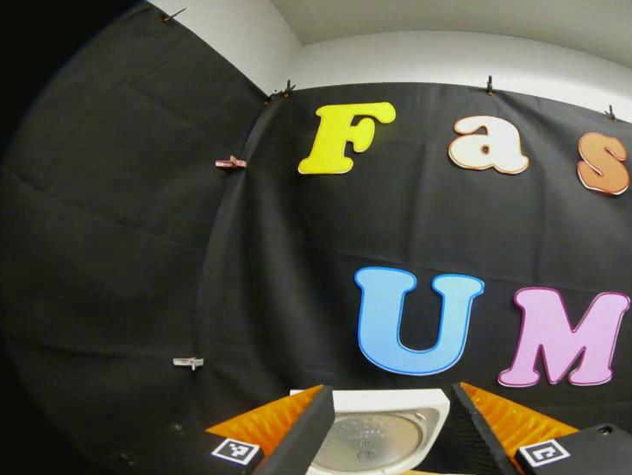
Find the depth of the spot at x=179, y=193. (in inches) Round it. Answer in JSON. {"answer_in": 32}
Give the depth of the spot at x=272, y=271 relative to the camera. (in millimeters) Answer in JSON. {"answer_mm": 812}
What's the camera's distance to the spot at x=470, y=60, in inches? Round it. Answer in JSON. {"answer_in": 32}
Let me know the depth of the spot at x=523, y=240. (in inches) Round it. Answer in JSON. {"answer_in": 22}
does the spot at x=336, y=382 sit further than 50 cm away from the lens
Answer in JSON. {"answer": true}
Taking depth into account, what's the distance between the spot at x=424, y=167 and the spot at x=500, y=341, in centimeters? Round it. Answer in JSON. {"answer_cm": 58}
